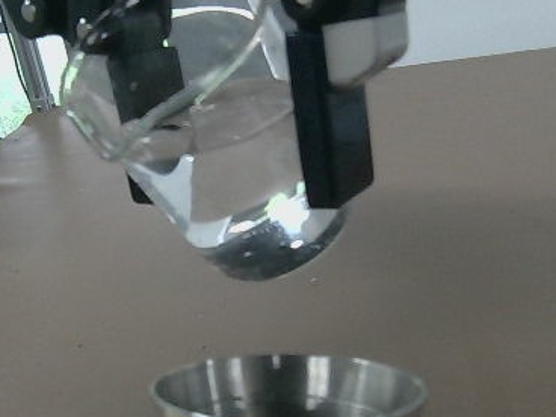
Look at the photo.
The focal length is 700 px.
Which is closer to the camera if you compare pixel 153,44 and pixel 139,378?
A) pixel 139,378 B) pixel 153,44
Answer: B
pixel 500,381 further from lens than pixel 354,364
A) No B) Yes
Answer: B
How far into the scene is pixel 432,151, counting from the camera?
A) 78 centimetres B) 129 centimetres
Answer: A
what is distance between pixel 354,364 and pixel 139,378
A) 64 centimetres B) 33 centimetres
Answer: B
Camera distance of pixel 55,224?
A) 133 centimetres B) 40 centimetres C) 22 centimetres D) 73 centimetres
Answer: D
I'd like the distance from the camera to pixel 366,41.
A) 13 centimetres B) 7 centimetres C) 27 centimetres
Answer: A
